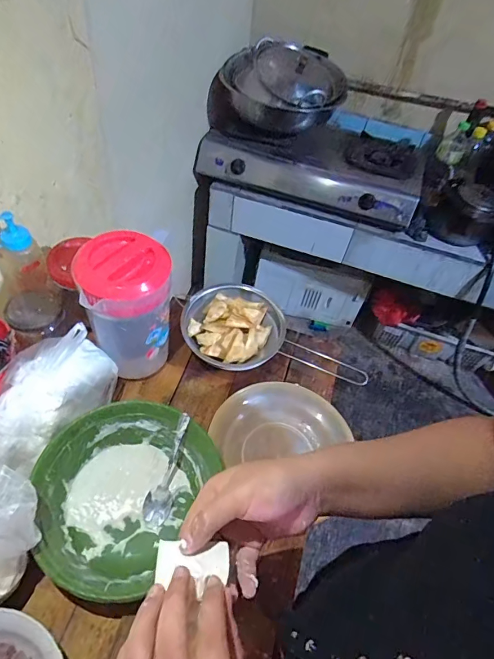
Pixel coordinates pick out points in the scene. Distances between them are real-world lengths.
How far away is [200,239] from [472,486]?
1387 mm

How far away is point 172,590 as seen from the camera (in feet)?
0.834

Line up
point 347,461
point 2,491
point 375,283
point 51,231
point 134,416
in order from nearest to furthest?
point 347,461 < point 2,491 < point 134,416 < point 51,231 < point 375,283

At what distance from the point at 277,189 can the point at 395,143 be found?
0.573 metres

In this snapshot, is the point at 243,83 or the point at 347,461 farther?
the point at 243,83

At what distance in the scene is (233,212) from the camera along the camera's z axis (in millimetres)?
1452

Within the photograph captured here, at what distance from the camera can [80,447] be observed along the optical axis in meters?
0.575

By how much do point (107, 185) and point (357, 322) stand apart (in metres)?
1.171

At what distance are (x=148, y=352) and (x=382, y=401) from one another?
4.149 feet

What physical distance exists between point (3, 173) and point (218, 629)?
0.688 meters

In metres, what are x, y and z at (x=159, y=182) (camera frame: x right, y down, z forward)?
(-0.337, -0.558, 1.572)

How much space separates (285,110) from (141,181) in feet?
1.920

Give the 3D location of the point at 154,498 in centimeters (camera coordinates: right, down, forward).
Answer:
(-13.1, 23.7, 56.9)

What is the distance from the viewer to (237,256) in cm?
158.9

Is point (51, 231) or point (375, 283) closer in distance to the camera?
point (51, 231)

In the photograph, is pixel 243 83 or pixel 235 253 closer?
pixel 243 83

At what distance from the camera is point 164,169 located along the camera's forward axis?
5.056 ft

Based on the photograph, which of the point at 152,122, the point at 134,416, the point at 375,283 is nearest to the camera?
the point at 134,416

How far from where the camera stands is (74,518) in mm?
544

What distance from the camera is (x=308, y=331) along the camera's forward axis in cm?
187.0

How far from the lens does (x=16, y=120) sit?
64.0 centimetres

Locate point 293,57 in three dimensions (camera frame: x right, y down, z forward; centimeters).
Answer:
(15.2, -90.6, 141.2)

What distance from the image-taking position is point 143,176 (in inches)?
60.68
